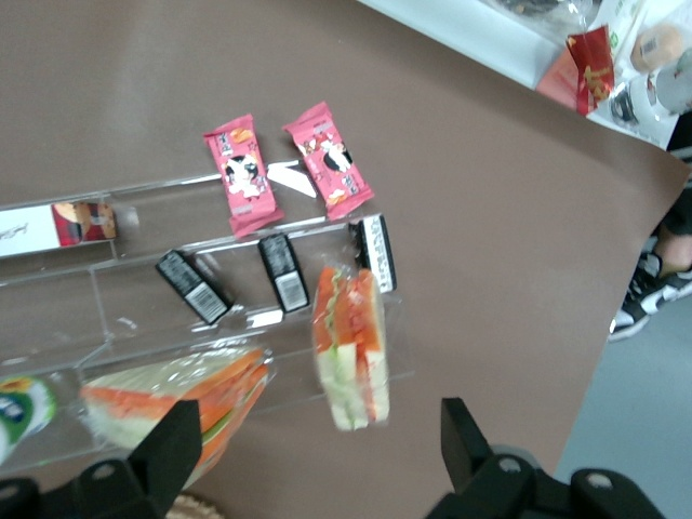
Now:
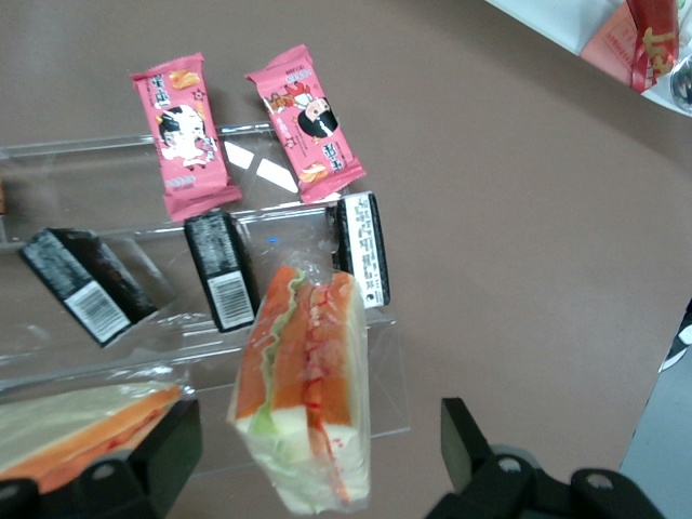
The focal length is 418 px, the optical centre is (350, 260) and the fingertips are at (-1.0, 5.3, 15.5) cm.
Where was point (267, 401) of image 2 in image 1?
[334, 342]
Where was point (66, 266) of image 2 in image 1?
[185, 274]
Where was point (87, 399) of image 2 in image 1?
[210, 356]
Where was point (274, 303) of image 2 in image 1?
[324, 291]
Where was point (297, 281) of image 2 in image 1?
[337, 277]
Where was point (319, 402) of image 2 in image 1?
[362, 342]
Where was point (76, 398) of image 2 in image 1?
[202, 356]
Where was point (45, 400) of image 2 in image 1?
[178, 359]
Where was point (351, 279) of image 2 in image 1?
[371, 274]
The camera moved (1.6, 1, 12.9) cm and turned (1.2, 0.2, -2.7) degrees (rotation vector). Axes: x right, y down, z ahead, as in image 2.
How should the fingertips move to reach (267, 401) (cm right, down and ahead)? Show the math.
In image 1: (334, 342)
Lens distortion: small
Without the rotation = (334, 342) rotated by (-1.2, -0.2, 2.7) degrees = (328, 350)
Parallax in x = 328 − 267 = 61 px
Pixels from centre = 328 − 350 = -22 px
Depth = (focal length × move right − pixels from centre × move ahead) / parallax = (418 × 1.6 − (-22) × 12.9) / 61 = (668.8 − (-283.8)) / 61 = 952.6 / 61 = 15.6 cm
Right of the camera = (x − centre x) × depth / focal length = (267 − 350) × 15.6 / 418 = -3.1 cm
Down from the camera = (y − centre y) × depth / focal length = (401 − 260) × 15.6 / 418 = 5.3 cm
Offset = (right, down, depth) − fingertips = (-3.1, 5.3, 15.6) − (-1.0, 5.3, 15.5) = (-2.1, 0.0, 0.1) cm
Between the fingers? maybe
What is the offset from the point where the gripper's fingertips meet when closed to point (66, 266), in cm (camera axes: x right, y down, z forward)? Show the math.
In image 1: (185, 274)
Lens distortion: small
Without the rotation = (185, 274) rotated by (-1.2, -0.2, 2.7) degrees = (183, 275)
Parallax in x = 183 − 66 = 117 px
Pixels from centre = 183 − 350 = -167 px
Depth = (focal length × move right − pixels from centre × move ahead) / parallax = (418 × 1.6 − (-167) × 12.9) / 117 = (668.8 − (-2154.3)) / 117 = 2823.1 / 117 = 24.1 cm
Right of the camera ≈ -16.6 cm
Down from the camera ≈ 0.4 cm
Offset = (right, down, depth) − fingertips = (-16.6, 0.4, 24.1) − (-1.0, 5.3, 15.5) = (-15.6, -4.9, 8.6) cm
Between the fingers? no
